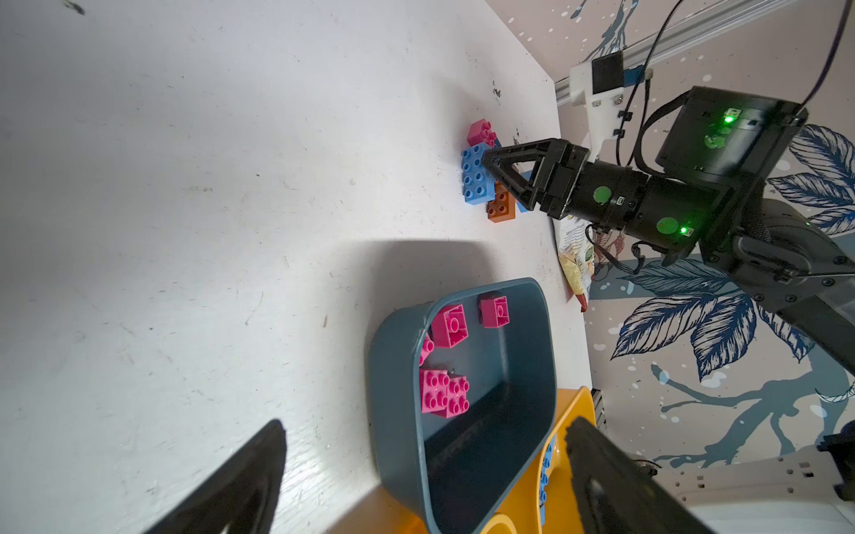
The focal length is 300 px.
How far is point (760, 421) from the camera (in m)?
0.58
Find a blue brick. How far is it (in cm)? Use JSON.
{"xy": [479, 184], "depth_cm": 36.1}
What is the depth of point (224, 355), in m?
0.17
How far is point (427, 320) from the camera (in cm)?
19.8
